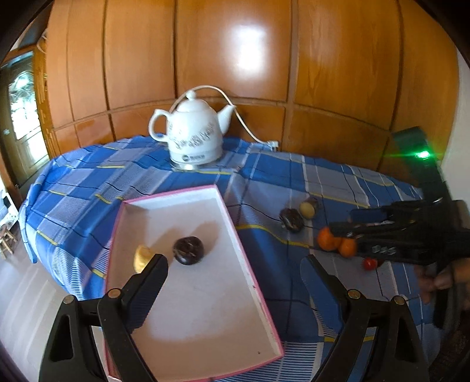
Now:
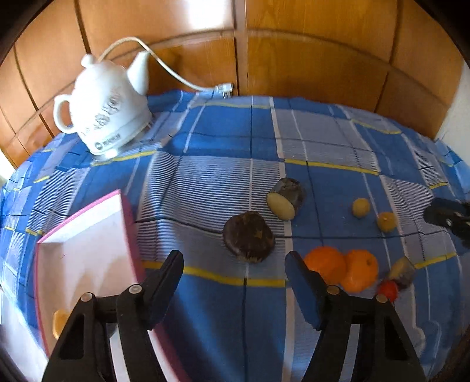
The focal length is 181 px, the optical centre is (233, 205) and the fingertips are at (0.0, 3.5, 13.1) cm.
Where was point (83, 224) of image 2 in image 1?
[176, 200]
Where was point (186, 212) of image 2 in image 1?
[256, 205]
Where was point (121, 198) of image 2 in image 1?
[218, 190]
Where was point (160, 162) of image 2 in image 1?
[237, 179]
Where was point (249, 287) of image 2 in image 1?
[290, 245]
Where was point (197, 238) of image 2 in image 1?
[265, 218]
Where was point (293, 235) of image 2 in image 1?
[312, 227]
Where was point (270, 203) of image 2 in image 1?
[301, 208]
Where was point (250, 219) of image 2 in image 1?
[293, 210]
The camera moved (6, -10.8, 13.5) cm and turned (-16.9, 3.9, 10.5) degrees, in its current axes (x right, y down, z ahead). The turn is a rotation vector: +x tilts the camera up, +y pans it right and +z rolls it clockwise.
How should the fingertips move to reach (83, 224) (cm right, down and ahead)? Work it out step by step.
In image 1: (176, 200)
Lens distortion: too large to triangulate
Depth ≈ 17.8 cm
Right of the camera ≈ -20.0 cm
Down from the camera ≈ 2.6 cm
From the fingertips = (right, down, depth) − fingertips = (-20.0, 2.6, 17.8) − (0.0, 3.5, 13.1) = (-20.0, -0.9, 4.7) cm
Between the fingers? no
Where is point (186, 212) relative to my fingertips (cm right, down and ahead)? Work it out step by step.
In image 1: (256, 205)
Lens distortion: small
Corrected for the turn = (256, 205) rotated by (16.9, -3.9, -10.5) degrees = (239, 147)
Parallax in y = 147 − 212 = -65 px
Pixels from centre = 147 − 205 = -58 px
Depth = (focal length × move down − pixels from centre × move ahead) ÷ parallax = (181 × (-10.8) − (-58) × 13.5) ÷ (-65) = (-1954.8 − (-783)) ÷ (-65) = -1171.8 ÷ (-65) = 18.0 cm
Right of the camera ≈ -4.9 cm
Down from the camera ≈ 0.8 cm
From the fingertips = (right, down, depth) − fingertips = (-4.9, 0.8, 18.0) − (0.0, 3.5, 13.1) = (-4.9, -2.7, 4.9) cm
Between the fingers? no
